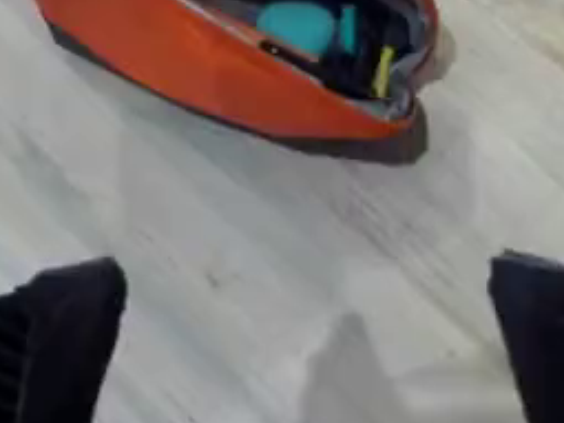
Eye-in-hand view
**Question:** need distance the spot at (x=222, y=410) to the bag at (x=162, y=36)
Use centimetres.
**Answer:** 20.2 cm

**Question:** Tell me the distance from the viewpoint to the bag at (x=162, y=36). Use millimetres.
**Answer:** 393 mm

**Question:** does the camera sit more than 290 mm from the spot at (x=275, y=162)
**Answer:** yep

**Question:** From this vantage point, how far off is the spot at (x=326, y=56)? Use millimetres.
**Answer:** 426 mm

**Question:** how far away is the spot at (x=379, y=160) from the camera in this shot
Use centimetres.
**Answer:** 43.8 cm

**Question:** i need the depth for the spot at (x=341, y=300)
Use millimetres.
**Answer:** 435 mm

